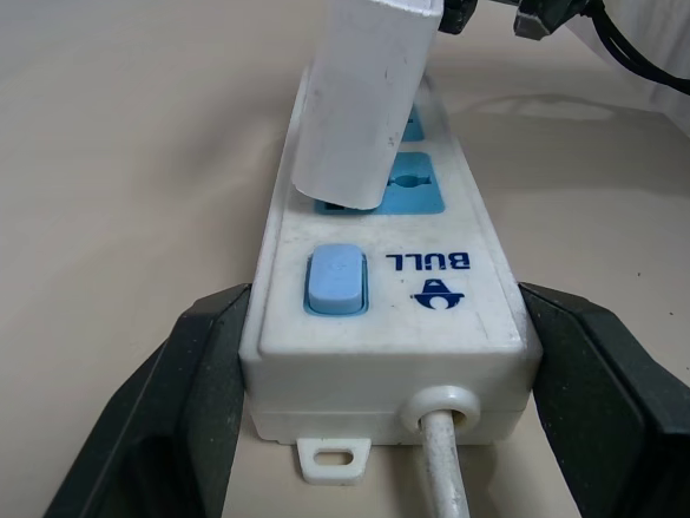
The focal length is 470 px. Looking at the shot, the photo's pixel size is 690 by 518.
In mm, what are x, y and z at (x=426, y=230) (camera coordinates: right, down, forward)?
(20, -7, 114)

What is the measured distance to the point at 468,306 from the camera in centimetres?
9.3

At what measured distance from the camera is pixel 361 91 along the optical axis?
97 millimetres

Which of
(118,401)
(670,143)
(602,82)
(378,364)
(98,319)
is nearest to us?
(118,401)

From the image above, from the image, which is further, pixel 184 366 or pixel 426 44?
pixel 426 44

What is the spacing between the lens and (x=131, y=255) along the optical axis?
152 mm

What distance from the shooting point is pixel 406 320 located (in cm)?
9.1

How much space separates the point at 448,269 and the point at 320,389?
0.124 ft

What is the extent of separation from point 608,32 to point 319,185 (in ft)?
0.696

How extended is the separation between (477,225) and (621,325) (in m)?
0.045

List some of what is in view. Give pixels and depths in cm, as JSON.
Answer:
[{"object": "power strip", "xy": [391, 299], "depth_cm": 9.6}]

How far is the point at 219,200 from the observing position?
0.179 m

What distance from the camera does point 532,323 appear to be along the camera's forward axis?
0.091 m

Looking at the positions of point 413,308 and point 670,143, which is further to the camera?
point 670,143

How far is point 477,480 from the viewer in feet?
0.328

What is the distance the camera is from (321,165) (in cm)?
11.0

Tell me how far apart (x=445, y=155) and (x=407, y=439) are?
8.4cm

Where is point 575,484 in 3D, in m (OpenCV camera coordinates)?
(0.038, 0.037, 0.076)
